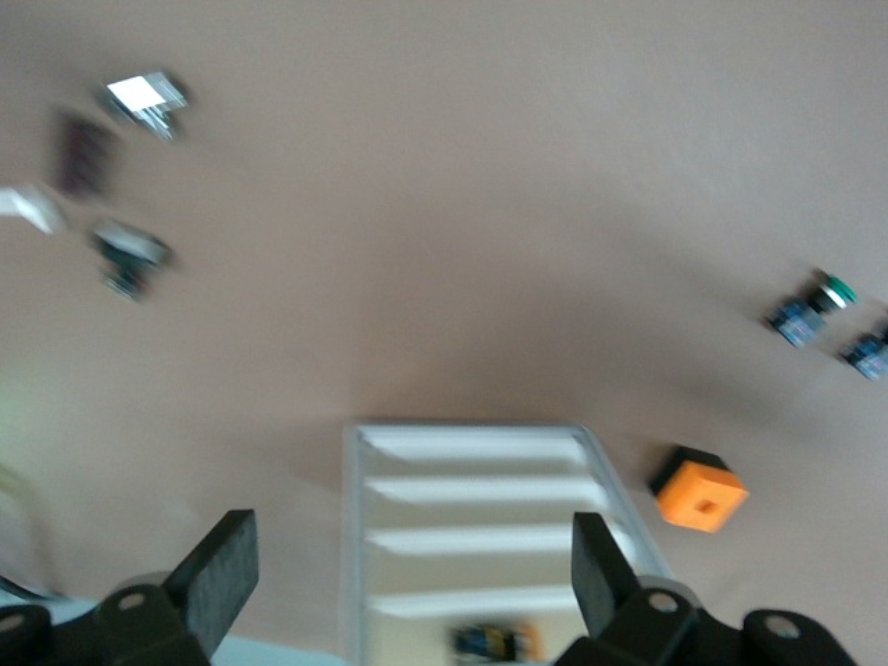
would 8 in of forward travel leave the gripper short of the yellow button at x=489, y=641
Yep
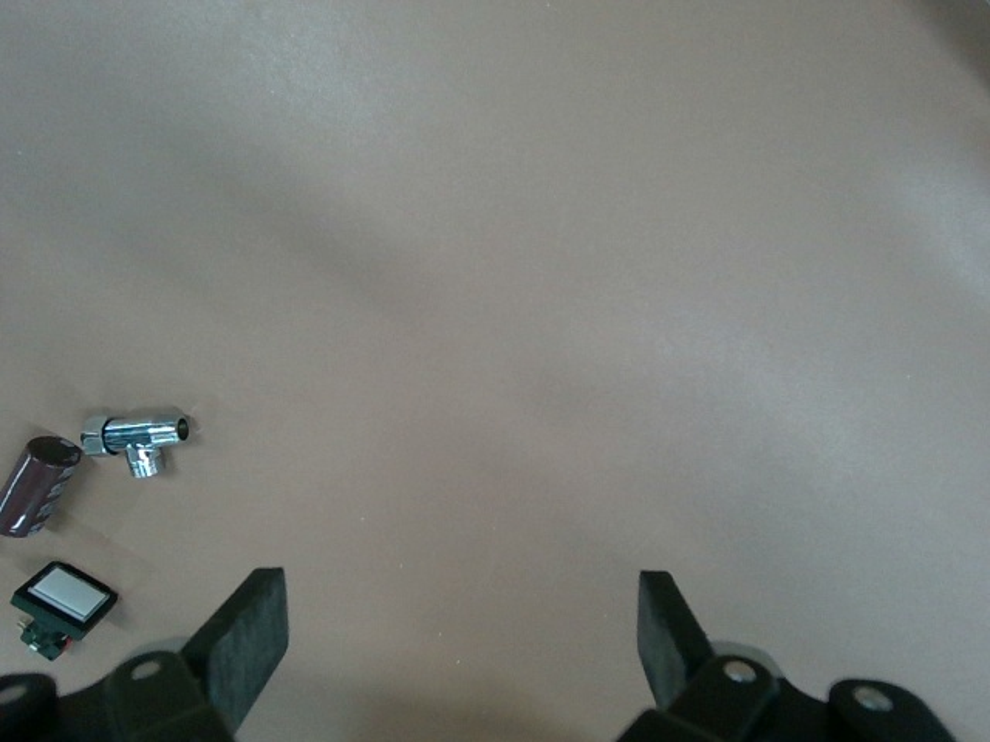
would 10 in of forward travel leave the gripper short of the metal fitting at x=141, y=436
Nope
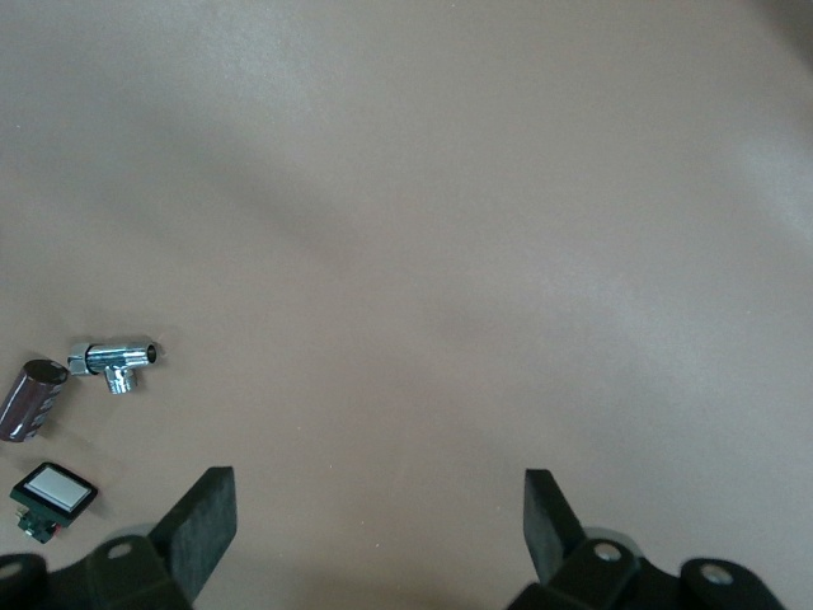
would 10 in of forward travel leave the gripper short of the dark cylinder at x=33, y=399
Nope
